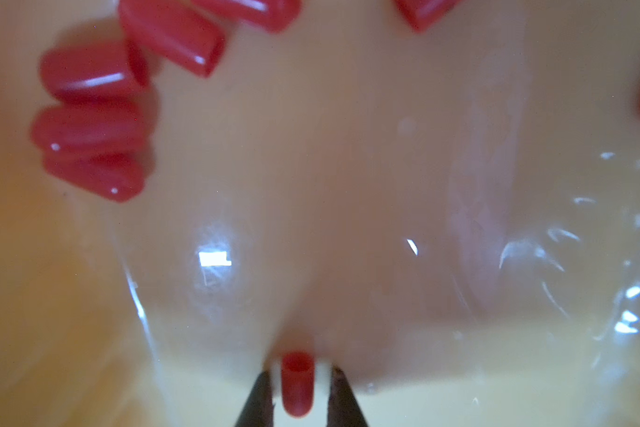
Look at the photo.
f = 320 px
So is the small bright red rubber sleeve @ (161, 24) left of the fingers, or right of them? left
